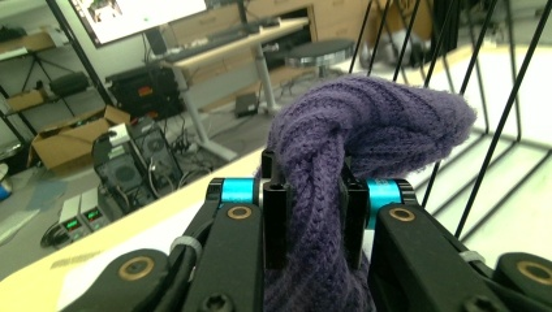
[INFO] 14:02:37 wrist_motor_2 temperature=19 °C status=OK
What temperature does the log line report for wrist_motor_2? The log line reports a temperature of 19 °C.
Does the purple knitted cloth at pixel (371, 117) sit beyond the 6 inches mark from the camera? No
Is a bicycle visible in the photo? No, there is no bicycle visible in the photo.
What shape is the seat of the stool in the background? The seat of the stool is round.
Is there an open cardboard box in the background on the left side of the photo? Yes, there is an open cardboard box in the background on the left.
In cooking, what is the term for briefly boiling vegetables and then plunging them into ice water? Blanching
